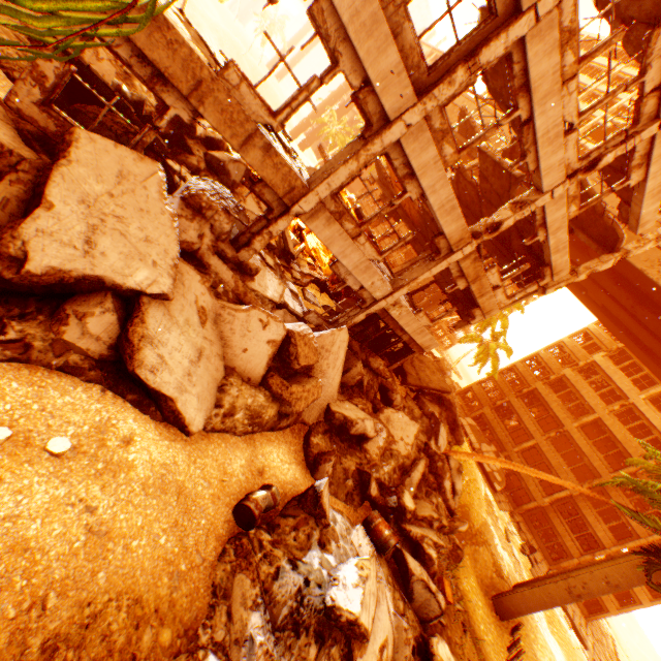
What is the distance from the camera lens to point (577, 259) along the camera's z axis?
26625 millimetres

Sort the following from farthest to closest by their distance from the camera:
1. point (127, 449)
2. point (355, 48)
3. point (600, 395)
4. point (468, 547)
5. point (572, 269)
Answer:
point (600, 395) > point (468, 547) > point (572, 269) > point (355, 48) > point (127, 449)

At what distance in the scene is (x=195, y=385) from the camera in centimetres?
661

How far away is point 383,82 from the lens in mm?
6770

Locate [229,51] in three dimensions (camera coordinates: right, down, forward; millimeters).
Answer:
(-16177, -44881, 53094)

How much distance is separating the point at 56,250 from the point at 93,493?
3364 mm

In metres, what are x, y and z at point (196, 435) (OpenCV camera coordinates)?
(-2.65, 2.08, 6.55)

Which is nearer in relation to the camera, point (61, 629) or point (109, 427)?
point (61, 629)

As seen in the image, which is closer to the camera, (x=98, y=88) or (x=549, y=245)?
(x=98, y=88)

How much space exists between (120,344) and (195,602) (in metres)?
4.18

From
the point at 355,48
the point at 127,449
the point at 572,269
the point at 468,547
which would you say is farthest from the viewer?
the point at 468,547

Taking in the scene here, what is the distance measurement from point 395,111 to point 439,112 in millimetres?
1166

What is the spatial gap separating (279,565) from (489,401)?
42423 mm

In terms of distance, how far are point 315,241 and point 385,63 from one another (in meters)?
14.6

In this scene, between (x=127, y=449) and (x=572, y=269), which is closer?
(x=127, y=449)

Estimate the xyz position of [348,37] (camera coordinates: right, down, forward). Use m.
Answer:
(0.33, -5.41, 6.11)

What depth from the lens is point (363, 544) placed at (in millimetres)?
7633

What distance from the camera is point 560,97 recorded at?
313 inches

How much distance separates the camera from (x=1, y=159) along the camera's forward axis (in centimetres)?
527

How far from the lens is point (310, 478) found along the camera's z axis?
867 centimetres

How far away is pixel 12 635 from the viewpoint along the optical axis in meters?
3.33

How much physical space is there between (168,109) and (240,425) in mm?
6529

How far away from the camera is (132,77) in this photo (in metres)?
10.1
